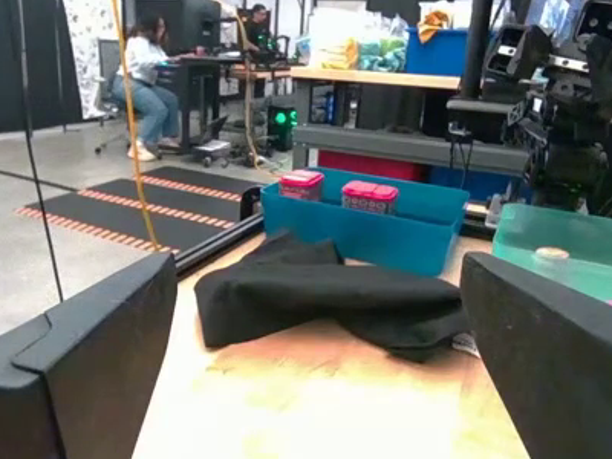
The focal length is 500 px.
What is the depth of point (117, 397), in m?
0.08
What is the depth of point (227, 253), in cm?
62.3
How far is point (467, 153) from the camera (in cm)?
202.4
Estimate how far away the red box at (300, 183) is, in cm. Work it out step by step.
Real span: about 5.6 cm
Edges: (280, 181), (319, 186)
Apparent span = sqrt((319 - 280)^2 + (186 - 181)^2) = 39 px
Distance = focal length * real span / apparent span = 500 * 5.6 / 39 = 71.8 cm
